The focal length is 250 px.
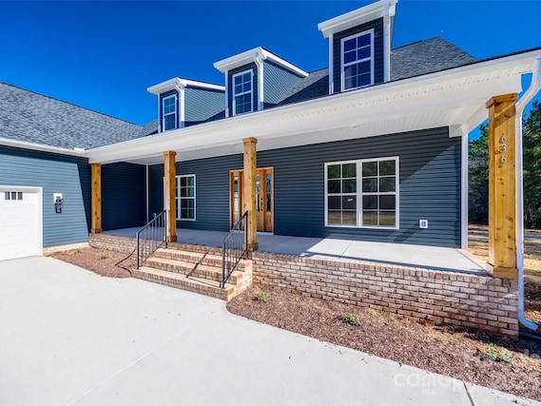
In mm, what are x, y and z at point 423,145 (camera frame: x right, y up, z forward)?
(3490, 1326, 5930)

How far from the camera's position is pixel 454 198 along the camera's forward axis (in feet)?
18.8

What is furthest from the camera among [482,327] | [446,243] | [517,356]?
[446,243]

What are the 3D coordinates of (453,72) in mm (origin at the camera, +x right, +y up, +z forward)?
(2323, 1663, 3329)

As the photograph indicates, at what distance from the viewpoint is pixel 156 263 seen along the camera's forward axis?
5.42 metres

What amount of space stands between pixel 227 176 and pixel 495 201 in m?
6.63

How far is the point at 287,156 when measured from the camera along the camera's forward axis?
7.38 meters

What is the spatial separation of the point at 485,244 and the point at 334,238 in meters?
4.23

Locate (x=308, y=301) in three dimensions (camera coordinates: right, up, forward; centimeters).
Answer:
(64, -168, 430)

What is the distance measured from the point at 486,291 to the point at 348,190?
11.9 ft

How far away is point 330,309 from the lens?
4.03 metres

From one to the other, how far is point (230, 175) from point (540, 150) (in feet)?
48.3

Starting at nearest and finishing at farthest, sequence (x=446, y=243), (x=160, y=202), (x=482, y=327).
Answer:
(x=482, y=327) → (x=446, y=243) → (x=160, y=202)

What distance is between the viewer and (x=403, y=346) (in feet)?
9.94

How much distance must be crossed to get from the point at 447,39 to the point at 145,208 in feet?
36.6

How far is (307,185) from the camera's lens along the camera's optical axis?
7.13 m

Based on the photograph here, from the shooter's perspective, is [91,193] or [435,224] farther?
[91,193]

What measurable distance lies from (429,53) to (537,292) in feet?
18.1

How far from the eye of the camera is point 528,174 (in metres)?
13.0

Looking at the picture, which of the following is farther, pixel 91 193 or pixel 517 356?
pixel 91 193

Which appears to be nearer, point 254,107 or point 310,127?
point 310,127

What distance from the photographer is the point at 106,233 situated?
8.21m

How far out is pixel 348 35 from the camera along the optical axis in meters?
6.21
